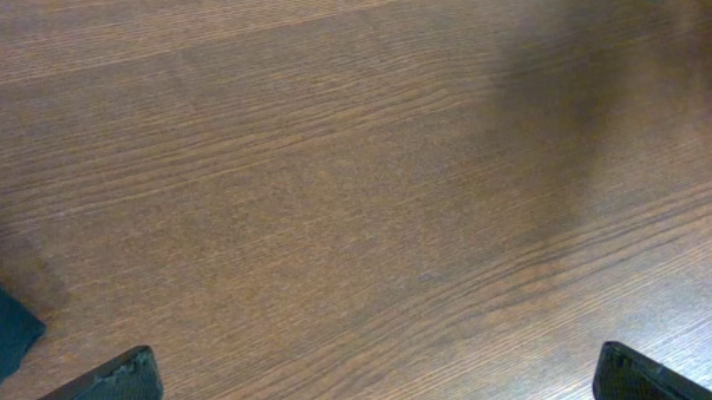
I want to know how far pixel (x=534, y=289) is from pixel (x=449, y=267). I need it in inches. Close to 2.7 in.
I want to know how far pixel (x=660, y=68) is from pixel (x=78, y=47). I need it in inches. Close to 19.6 in.
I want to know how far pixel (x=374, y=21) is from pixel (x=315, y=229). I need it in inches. Close to 7.3 in.
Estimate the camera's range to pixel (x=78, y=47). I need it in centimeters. I'd estimate 33.4 cm.
